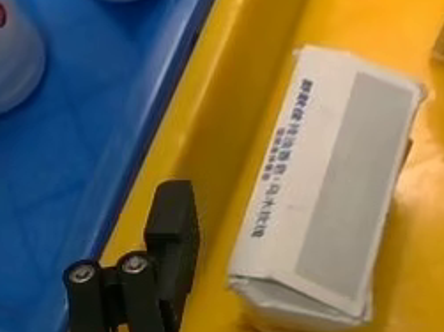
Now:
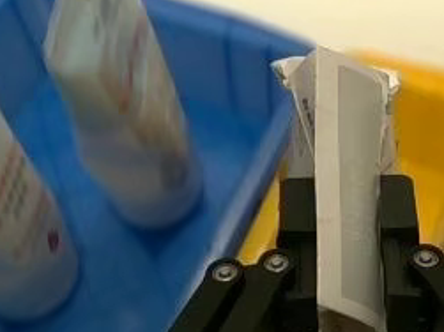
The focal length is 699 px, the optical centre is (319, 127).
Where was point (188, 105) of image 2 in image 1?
out of view
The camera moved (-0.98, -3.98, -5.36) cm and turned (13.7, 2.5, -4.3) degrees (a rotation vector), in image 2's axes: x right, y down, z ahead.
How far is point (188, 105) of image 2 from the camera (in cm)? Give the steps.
Same point in image 1: out of view, so can't triangulate
Depth by eye ≈ 38.6 cm
